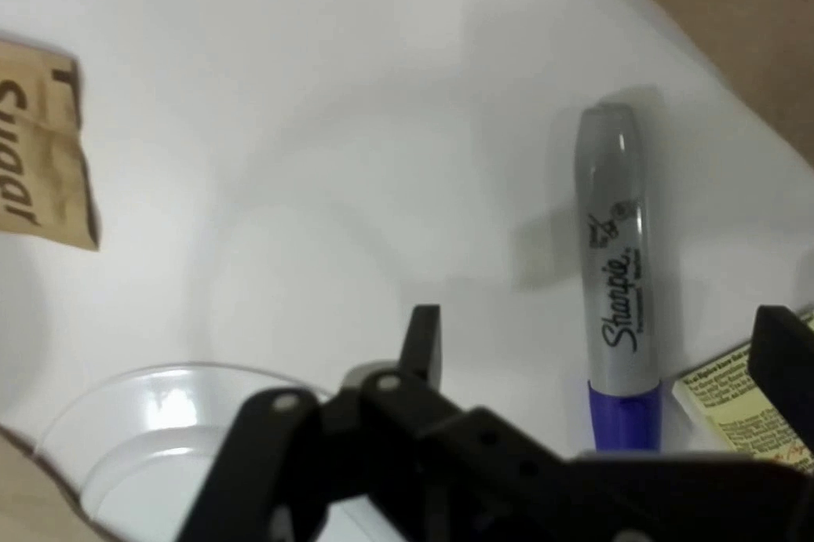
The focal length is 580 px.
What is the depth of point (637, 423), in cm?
18.3
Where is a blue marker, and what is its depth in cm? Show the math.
Position in the image: (612, 219)
Edge pixels: (582, 280), (649, 276)
Size in the image = sqrt((649 - 582)^2 + (280 - 276)^2) = 67 px
True size: about 1.9 cm
Distance from the camera = focal length * true size / size in the image = 580 * 1.9 / 67 = 16.4 cm
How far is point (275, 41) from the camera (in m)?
0.16
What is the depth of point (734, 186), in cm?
16.6
